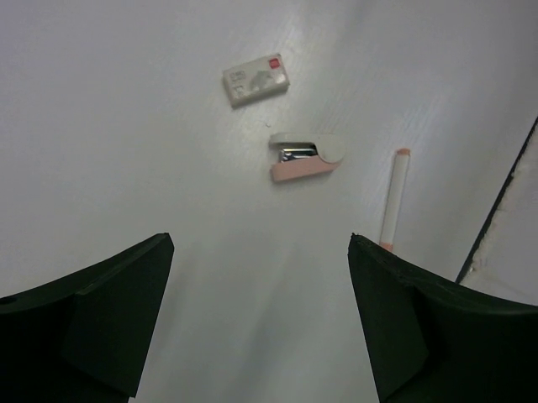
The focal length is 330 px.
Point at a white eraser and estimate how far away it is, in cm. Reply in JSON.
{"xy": [256, 80], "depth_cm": 29.1}
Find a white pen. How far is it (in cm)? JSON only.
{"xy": [394, 199], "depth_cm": 31.7}
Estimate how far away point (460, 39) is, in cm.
32.1
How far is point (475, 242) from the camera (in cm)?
32.8
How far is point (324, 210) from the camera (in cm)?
31.4
